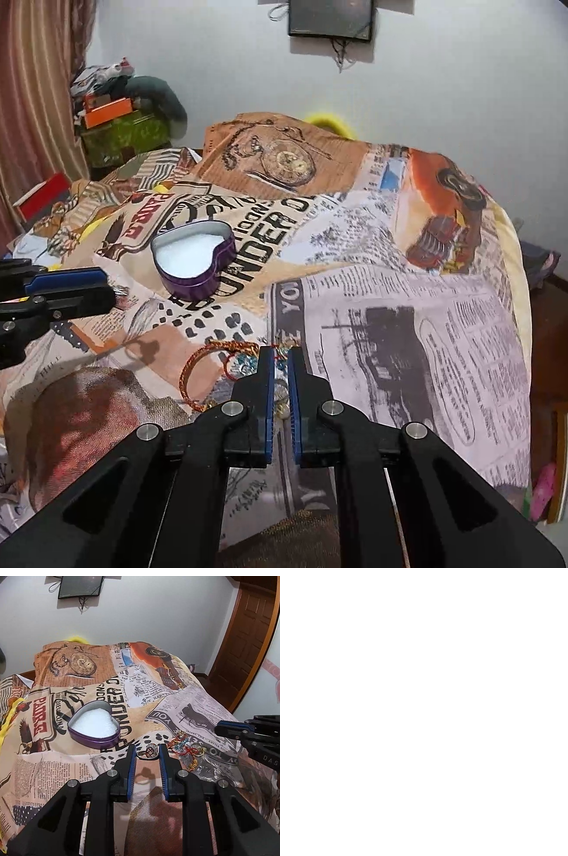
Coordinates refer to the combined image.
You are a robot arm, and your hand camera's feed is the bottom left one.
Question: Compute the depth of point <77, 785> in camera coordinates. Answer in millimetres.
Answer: ~66mm

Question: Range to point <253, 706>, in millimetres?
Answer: ~907mm

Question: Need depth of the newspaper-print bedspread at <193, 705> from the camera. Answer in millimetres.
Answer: ~355mm

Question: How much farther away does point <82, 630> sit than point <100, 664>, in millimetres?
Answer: ~460mm

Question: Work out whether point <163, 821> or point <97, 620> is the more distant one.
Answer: Point <97, 620>

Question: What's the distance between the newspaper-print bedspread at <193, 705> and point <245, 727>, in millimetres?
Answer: ~225mm

